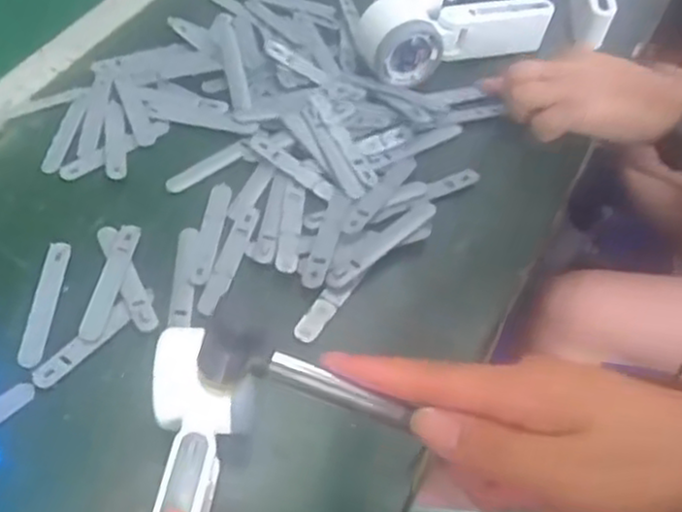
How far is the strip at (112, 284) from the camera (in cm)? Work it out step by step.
Edge pixels: (132, 225), (87, 342)
Physical span ≈ 8.3 cm
Span in the image = √((132 − 87)² + (342 − 225)²) = 125 px
Focal length ≈ 740 px
Depth = focal length × physical span / span in the image = 740 × 8.3 / 125 = 49.1 cm
